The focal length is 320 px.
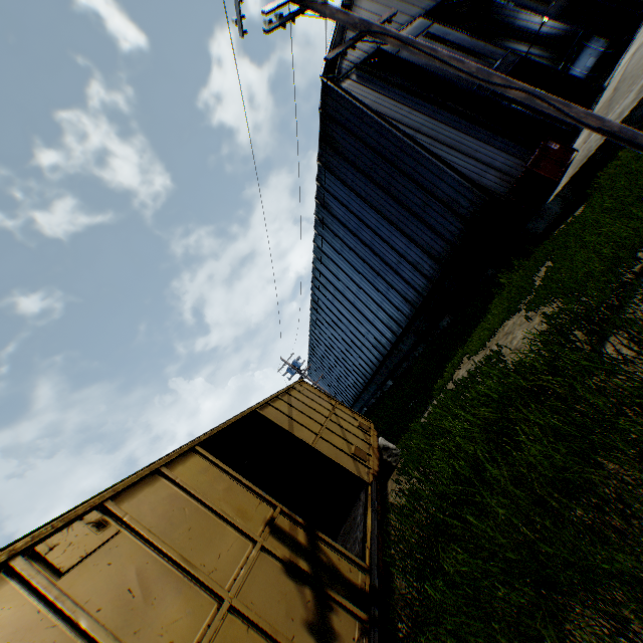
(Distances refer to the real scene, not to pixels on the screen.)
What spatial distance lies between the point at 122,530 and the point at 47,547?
0.62 meters

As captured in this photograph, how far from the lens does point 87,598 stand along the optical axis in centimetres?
251

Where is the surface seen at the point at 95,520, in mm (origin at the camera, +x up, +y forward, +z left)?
(-1902, 3066, 2151)

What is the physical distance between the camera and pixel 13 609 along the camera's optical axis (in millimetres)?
2230

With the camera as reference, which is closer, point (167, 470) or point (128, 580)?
point (128, 580)

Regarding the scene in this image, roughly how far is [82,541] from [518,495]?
4.02m

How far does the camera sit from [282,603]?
3.34 meters

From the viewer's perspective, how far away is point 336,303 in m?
29.0

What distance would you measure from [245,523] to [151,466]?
140 centimetres

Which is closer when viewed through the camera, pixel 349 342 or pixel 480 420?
pixel 480 420

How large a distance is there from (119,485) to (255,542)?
1.70m

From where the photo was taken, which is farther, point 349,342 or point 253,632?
point 349,342

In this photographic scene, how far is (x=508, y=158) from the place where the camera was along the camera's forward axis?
1359 cm

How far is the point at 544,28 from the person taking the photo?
26.4 meters

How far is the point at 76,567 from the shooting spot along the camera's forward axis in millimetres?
2668

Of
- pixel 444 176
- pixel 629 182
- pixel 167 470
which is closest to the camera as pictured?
pixel 167 470

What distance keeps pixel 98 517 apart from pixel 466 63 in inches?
315

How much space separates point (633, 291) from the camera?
13.7 feet

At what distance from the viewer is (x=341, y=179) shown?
1805 centimetres

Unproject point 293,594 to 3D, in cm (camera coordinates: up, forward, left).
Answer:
(-297, 351, 30)

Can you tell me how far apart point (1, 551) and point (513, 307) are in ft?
33.2

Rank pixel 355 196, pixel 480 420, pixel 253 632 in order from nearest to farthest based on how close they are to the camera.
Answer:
pixel 253 632
pixel 480 420
pixel 355 196

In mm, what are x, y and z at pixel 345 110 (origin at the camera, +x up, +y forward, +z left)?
(9775, 14859, -1091)
